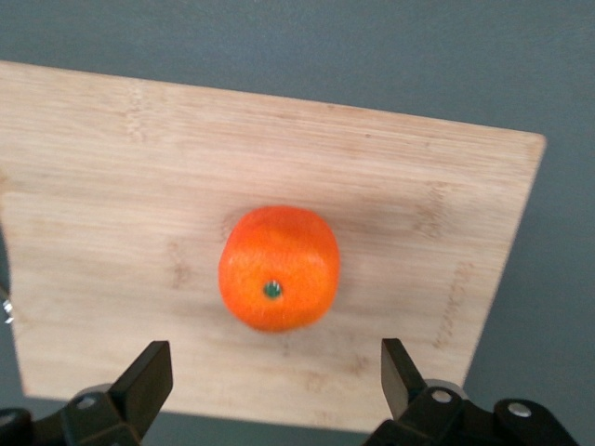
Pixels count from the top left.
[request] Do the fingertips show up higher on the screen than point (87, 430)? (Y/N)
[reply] Y.
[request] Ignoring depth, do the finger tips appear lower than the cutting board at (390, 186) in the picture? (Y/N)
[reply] Y.
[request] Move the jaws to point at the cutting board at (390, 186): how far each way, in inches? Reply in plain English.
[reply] It needs 3 inches to the right and 3 inches up.
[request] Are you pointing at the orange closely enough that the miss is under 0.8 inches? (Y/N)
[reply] N
